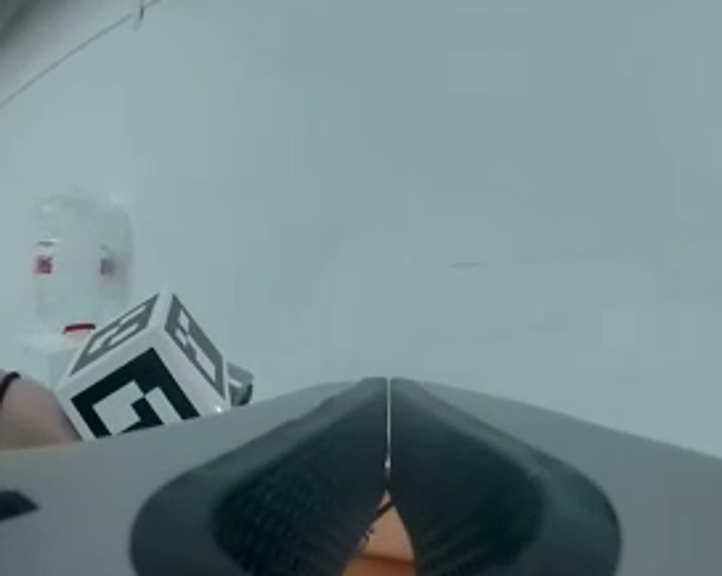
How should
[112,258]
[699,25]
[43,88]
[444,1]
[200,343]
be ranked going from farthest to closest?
[43,88], [112,258], [444,1], [699,25], [200,343]

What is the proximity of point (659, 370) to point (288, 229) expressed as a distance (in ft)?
2.801

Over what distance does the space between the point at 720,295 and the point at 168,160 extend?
1.460 metres

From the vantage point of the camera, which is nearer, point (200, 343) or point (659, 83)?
point (200, 343)

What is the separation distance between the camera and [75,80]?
1484 millimetres

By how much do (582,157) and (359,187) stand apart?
1.579 feet

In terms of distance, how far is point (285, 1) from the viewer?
95.0 centimetres

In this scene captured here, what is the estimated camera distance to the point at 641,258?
64.3cm

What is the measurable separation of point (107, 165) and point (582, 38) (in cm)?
158.3

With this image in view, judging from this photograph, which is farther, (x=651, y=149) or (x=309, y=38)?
(x=309, y=38)

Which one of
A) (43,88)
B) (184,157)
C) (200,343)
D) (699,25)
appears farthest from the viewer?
(43,88)

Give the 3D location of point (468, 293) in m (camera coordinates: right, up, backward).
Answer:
(0.213, -0.015, -0.793)

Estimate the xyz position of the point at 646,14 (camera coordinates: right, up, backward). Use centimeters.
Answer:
(58.9, 52.8, -56.7)

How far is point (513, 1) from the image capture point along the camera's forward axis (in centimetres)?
68.4

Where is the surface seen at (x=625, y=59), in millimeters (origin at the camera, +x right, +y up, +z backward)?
(529, 429, -604)

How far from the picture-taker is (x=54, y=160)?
154.9 cm

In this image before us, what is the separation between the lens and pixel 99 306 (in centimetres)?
123.4

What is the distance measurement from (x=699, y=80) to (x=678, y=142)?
0.140 m

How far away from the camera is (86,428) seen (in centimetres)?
18.2

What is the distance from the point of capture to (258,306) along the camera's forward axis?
1.030 meters

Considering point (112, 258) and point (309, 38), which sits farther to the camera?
point (112, 258)

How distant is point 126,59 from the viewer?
1299mm

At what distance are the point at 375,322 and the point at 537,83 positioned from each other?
24.19 inches
